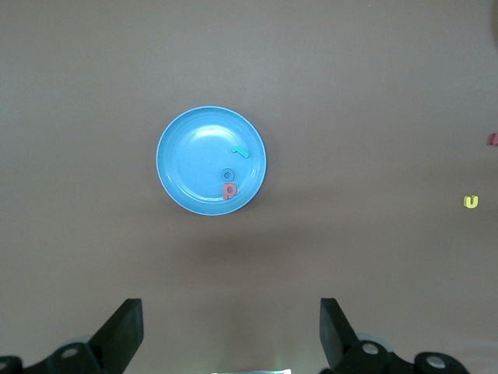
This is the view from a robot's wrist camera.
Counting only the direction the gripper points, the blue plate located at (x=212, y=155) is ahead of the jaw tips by 406 millimetres.
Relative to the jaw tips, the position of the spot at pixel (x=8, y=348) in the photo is lower.
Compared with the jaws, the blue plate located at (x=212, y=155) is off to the left.
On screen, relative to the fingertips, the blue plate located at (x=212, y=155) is higher.
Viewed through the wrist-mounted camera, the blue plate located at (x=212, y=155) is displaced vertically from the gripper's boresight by 92 millimetres up.
